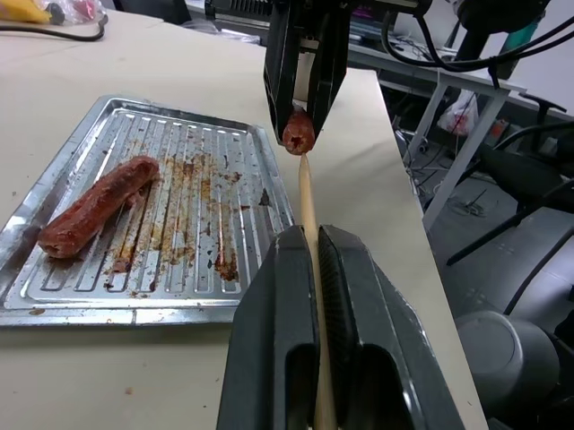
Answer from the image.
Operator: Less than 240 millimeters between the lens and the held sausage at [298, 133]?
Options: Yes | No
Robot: Yes
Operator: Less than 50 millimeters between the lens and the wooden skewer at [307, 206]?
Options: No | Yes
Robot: No
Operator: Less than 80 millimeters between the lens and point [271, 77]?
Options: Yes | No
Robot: No
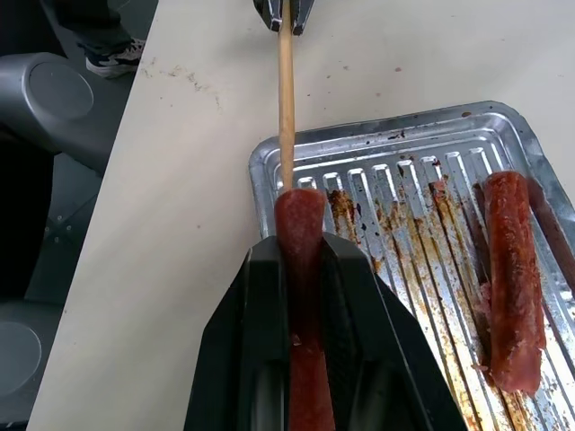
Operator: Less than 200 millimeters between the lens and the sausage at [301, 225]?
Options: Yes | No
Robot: Yes
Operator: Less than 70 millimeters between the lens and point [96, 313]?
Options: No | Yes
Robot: No
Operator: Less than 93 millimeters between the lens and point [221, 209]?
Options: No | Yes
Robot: No
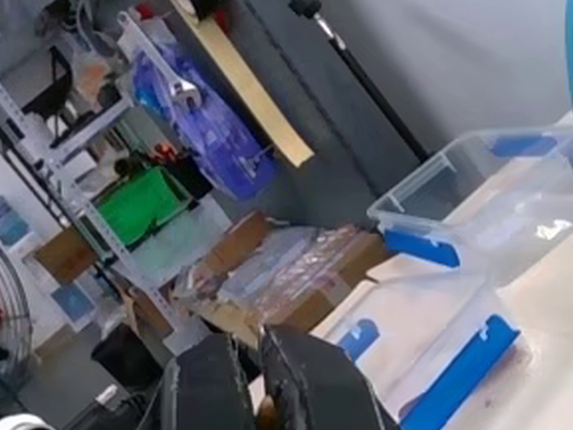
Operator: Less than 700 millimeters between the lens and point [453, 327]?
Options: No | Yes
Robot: Yes
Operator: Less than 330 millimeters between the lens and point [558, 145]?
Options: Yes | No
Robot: No
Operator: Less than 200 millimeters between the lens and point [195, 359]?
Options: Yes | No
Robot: Yes
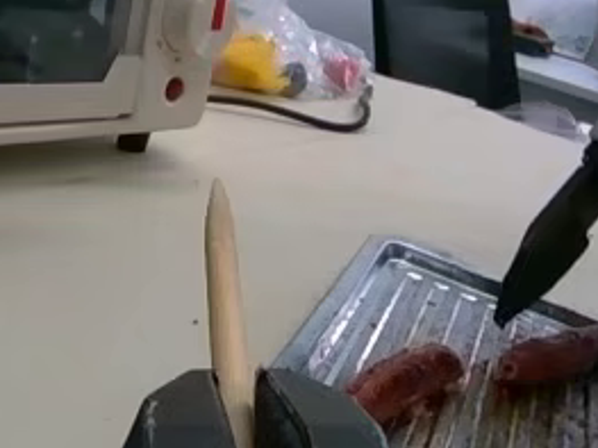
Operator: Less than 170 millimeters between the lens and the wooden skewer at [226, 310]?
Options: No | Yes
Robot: Yes
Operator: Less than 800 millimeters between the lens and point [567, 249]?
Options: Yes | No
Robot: Yes
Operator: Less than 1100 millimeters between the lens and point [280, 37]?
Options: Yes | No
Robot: Yes
